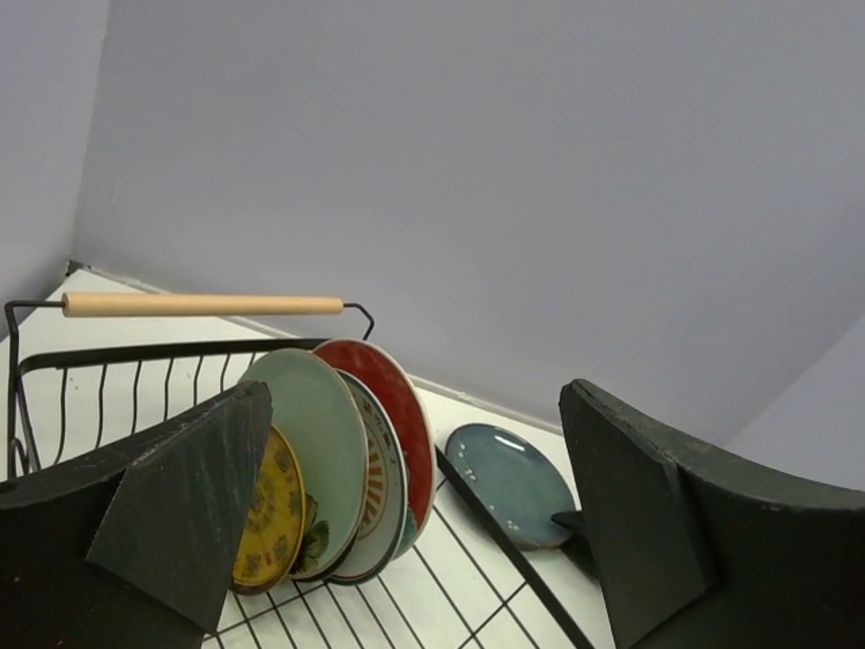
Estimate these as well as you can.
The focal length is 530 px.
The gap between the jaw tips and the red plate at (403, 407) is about 30.4 cm.
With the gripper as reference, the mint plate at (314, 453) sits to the left.
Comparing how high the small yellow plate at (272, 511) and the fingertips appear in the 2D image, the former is lower.
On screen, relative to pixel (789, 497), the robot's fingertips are higher.
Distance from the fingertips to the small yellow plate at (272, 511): 34.4 cm.
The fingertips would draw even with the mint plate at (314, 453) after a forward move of 12.1 cm.
